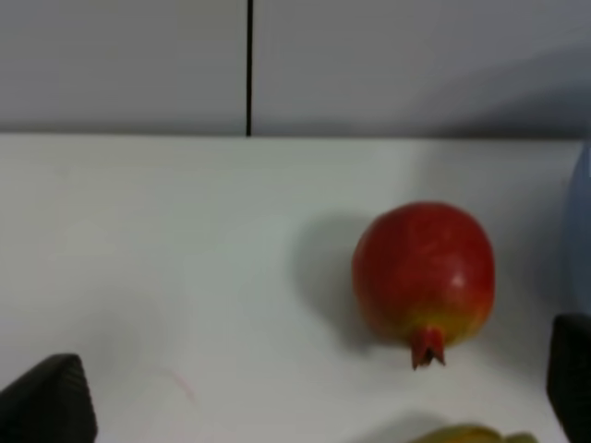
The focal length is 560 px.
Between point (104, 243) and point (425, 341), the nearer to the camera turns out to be point (425, 341).
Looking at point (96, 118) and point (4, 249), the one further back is point (96, 118).
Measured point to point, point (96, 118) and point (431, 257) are twenty centimetres apart.
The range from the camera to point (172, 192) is thirty-one centimetres.
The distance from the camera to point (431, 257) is twenty-three centimetres.
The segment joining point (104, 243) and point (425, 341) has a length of sixteen centimetres.
